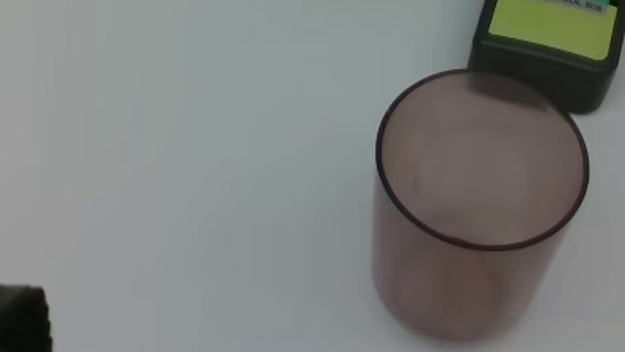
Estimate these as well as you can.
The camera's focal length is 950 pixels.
Must the cup go left or right to be in the horizontal centre of the picture?
Answer: left
Is the cup too wide to grasp if the fingers open to 14 centimetres? Reply YES or NO.
Answer: NO
